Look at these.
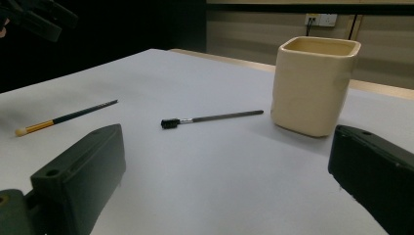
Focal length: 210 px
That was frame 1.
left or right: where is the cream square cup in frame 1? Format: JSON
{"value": "right"}
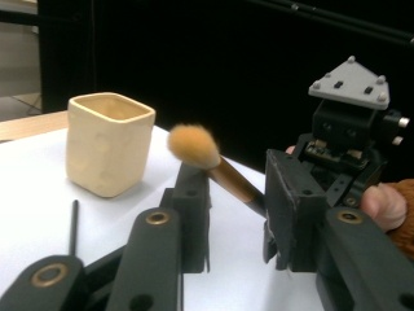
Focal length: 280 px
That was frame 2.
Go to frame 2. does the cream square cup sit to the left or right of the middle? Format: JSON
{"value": "left"}
